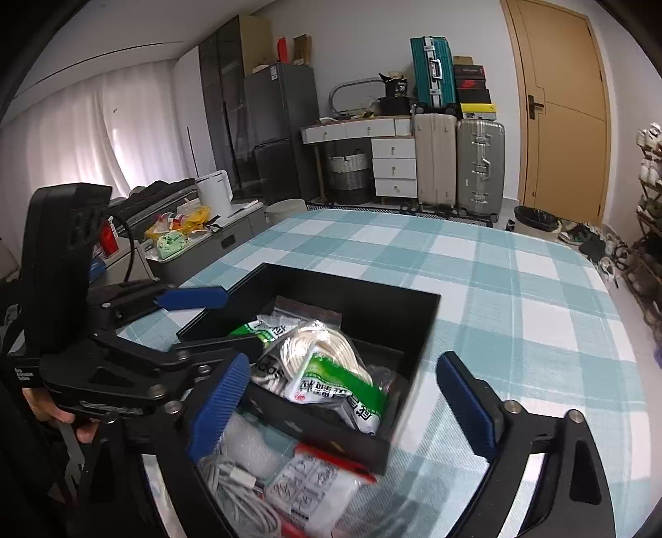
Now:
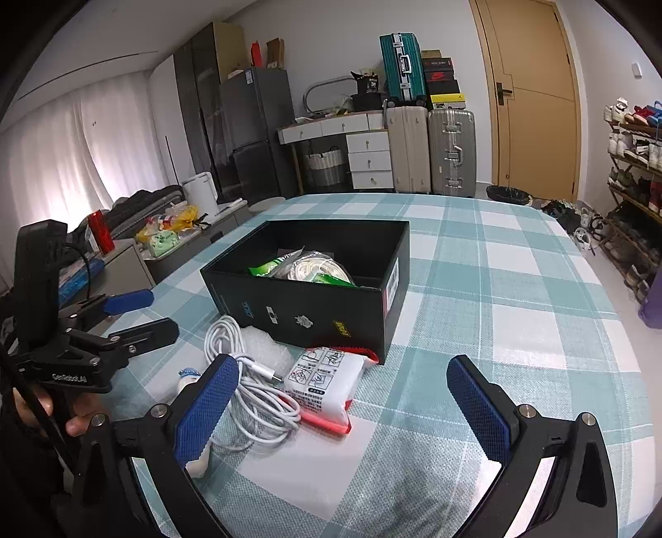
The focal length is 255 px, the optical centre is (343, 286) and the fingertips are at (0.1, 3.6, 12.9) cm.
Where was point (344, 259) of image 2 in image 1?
[353, 324]
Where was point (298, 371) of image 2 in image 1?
[282, 484]
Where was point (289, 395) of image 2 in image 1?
[271, 508]
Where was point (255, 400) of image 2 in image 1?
[236, 502]
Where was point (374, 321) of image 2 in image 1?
[375, 450]
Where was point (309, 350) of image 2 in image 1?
[298, 457]
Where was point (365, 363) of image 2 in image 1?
[360, 486]
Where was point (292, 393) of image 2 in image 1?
[274, 507]
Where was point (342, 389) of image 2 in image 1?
[329, 517]
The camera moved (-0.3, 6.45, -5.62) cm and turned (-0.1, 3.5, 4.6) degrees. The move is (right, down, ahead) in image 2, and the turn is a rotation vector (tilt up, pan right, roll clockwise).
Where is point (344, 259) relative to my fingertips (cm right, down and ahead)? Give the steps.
Match in image 1: (353, 324)
Lens distortion: small
Without the rotation = (353, 324) rotated by (0.1, -3.5, -4.6) degrees = (340, 323)
Parallax in y = 323 - 259 = 64 px
Pixels from centre = 323 - 286 = 37 px
Depth = (focal length × move down - pixels from centre × move ahead) / parallax = (255 × 6.45 - 37 × (-5.62)) / 64 = (1644.75 - (-207.94)) / 64 = 1852.69 / 64 = 28.9 cm
Right of the camera = (x - centre x) × depth / focal length = (344 - 343) × 28.9 / 255 = 0.1 cm
Down from the camera = (y - centre y) × depth / focal length = (259 - 286) × 28.9 / 255 = -3.1 cm
From the fingertips = (right, down, depth) - fingertips = (0.1, -3.1, 28.9) - (0.1, 3.6, 12.9) = (0.0, -6.7, 16.0) cm
Between the fingers? no
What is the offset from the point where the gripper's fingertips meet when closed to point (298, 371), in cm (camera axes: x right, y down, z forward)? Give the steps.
Match in image 1: (282, 484)
Lens distortion: too large to triangulate
Estimated depth ≈ 17.3 cm
Right of the camera ≈ -3.2 cm
Down from the camera ≈ 6.1 cm
From the fingertips = (right, down, depth) - fingertips = (-3.2, 6.1, 17.3) - (0.1, 3.6, 12.9) = (-3.3, 2.5, 4.4) cm
Between the fingers? no
